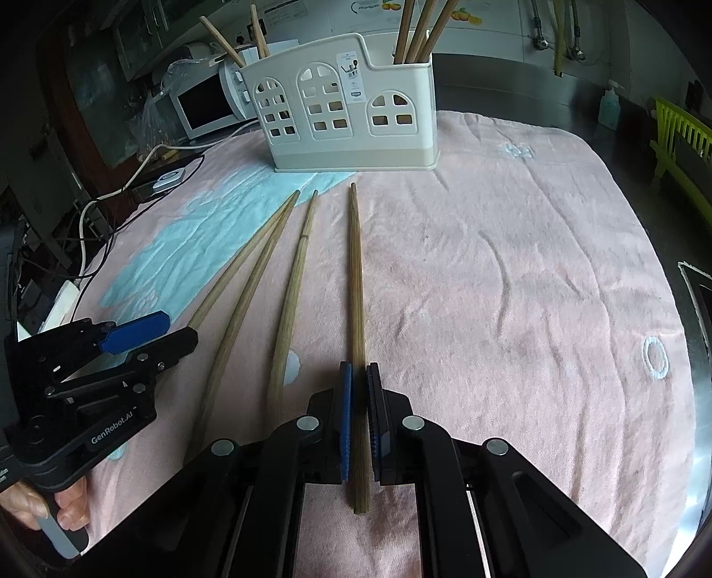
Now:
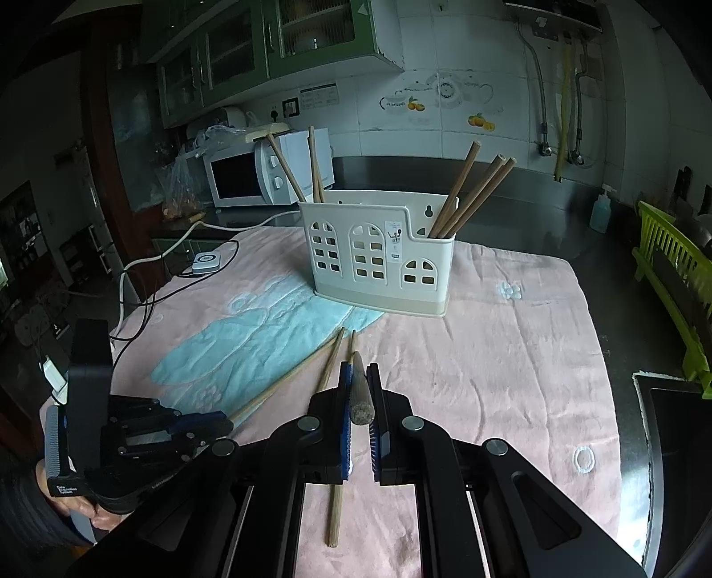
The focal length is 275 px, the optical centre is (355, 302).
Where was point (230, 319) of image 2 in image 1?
[181, 218]
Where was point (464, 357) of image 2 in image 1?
[466, 206]
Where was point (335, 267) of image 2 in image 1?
[289, 129]
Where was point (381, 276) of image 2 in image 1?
[343, 124]
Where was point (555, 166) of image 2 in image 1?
[554, 62]
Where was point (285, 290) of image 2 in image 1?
[243, 177]
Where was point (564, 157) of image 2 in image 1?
[563, 53]
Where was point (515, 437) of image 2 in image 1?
[561, 312]
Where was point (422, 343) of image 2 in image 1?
[406, 194]
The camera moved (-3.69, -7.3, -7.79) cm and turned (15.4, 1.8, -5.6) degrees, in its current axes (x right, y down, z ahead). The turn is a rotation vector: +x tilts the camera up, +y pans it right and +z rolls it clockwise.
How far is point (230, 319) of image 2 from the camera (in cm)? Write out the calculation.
In image 1: (181, 218)
Lens distortion: too large to triangulate
Depth by eye ≈ 37.8 cm
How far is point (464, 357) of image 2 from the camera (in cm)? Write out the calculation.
In image 1: (466, 206)
Lens distortion: too large to triangulate
Depth by eye ≈ 28.4 cm
